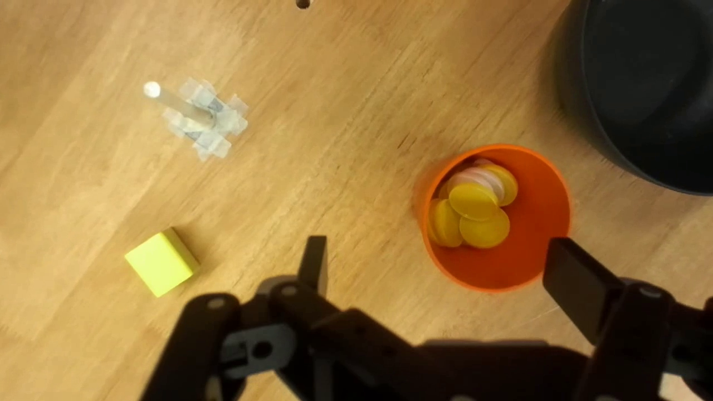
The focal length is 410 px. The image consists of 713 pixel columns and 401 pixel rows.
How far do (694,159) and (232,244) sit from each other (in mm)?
309

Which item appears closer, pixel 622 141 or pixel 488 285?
pixel 488 285

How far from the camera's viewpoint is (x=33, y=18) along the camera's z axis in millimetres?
256

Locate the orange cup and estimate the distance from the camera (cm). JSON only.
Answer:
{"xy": [537, 216], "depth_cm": 23.0}

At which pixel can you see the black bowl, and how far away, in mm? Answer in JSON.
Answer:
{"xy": [649, 112], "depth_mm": 281}

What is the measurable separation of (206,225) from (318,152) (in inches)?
3.66

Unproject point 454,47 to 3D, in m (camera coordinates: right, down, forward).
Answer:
(0.064, -0.103, 0.271)

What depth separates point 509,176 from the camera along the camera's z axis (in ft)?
0.775

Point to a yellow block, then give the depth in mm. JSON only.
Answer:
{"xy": [161, 263], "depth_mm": 259}

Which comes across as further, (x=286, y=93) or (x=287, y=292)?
(x=286, y=93)

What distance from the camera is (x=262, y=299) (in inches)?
4.65

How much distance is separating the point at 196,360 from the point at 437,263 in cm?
14.0

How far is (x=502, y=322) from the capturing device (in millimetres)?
305

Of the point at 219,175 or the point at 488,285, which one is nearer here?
the point at 488,285

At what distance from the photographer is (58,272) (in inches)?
11.19

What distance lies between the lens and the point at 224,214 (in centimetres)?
28.3

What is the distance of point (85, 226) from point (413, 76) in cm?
24.5

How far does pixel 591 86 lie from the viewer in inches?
10.92

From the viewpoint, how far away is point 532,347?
0.096 meters

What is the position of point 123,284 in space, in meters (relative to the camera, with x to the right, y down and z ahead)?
(-0.165, 0.057, 0.288)
